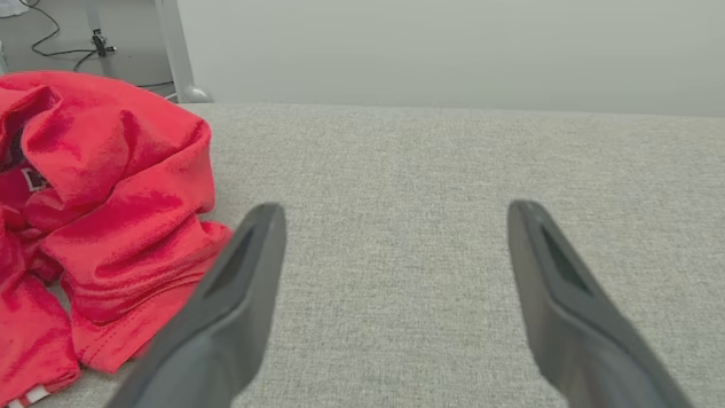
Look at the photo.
Is it the case that pixel (191, 241) is closer to the camera than pixel (375, 175)? Write 1 for yes and 0 for no. Answer: 1
